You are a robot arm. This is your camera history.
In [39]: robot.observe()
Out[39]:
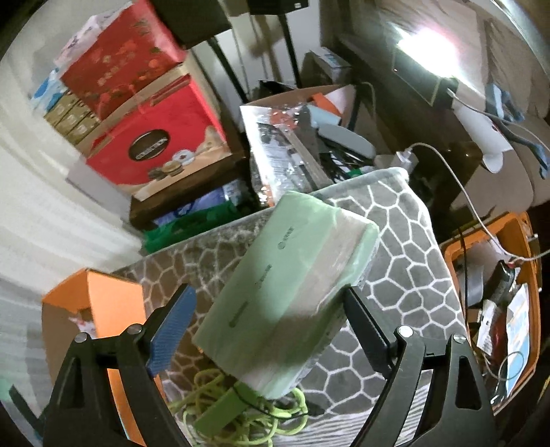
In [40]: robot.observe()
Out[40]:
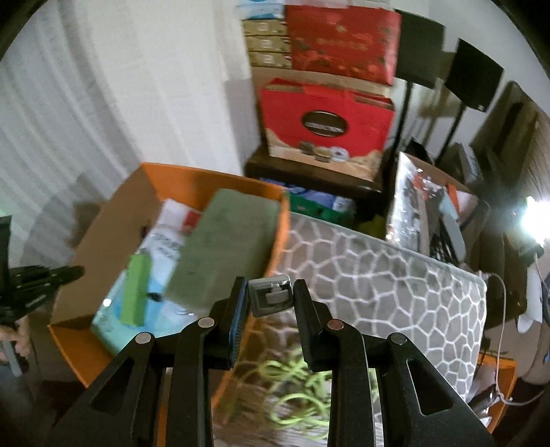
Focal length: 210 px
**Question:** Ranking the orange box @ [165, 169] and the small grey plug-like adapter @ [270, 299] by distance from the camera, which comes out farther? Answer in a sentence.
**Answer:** That would be the orange box.

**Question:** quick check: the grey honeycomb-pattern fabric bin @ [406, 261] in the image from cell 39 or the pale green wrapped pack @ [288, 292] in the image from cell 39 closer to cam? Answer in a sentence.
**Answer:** The pale green wrapped pack is nearer the lens.

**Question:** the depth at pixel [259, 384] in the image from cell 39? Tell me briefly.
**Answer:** Somewhere near 9.9 cm.

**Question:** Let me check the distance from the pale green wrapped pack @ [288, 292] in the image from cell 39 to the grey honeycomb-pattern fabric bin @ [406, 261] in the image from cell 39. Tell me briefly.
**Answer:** ~14.7 cm

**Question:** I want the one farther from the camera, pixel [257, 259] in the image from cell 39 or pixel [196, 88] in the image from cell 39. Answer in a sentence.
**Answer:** That would be pixel [196, 88] in the image from cell 39.

